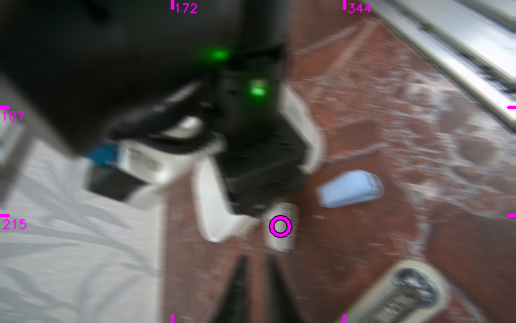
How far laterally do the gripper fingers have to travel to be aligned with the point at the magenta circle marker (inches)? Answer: 1.3 inches right
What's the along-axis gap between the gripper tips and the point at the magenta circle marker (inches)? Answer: approx. 4.6 inches
